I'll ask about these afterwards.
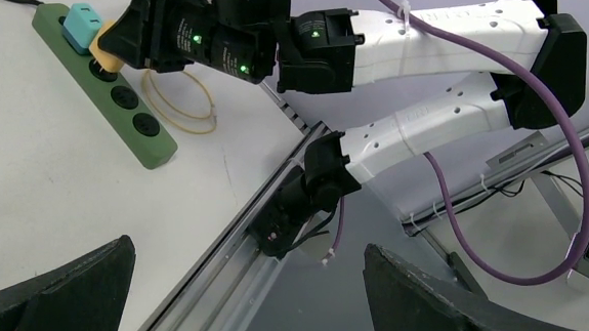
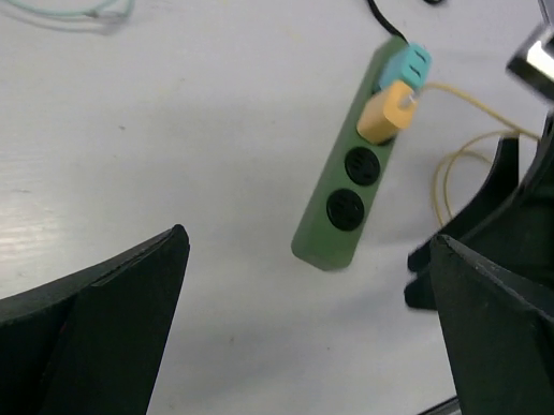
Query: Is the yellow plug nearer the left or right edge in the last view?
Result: right
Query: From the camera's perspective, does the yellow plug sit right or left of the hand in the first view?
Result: left
